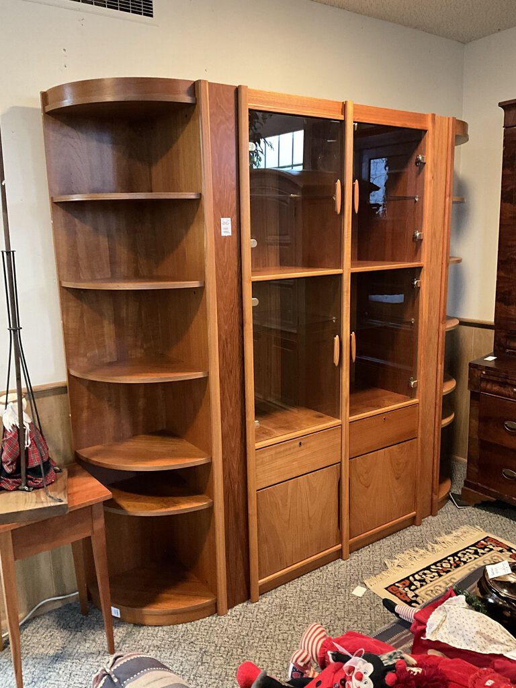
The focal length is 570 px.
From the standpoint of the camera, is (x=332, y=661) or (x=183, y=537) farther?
(x=183, y=537)

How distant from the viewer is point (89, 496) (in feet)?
6.58

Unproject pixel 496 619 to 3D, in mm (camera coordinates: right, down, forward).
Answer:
(680, 787, 1617)

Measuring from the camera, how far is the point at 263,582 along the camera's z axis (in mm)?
2422

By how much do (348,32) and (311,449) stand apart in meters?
2.12

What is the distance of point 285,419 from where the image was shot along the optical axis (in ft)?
8.30

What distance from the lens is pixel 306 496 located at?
2.50 meters

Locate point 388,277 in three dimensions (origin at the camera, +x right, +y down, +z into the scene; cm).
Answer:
(64, -32, 278)

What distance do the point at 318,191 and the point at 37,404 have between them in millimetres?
1463

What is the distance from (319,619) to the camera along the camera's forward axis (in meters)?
2.29

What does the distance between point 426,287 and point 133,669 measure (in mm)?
2149

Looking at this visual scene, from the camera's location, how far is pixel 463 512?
309 cm

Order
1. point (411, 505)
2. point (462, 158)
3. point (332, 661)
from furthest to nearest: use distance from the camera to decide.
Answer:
point (462, 158), point (411, 505), point (332, 661)

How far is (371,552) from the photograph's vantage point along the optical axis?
8.98 feet

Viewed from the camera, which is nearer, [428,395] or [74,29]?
[74,29]

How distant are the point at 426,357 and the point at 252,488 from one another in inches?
44.5

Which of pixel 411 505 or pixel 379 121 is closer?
pixel 379 121

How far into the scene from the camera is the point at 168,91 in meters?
1.93

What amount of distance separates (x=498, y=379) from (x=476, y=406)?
0.22m

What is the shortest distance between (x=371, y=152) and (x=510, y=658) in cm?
204

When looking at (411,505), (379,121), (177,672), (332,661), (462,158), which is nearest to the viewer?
(332,661)

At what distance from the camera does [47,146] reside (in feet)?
6.92

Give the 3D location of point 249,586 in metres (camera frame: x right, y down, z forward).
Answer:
(-0.04, 1.02, 2.39)
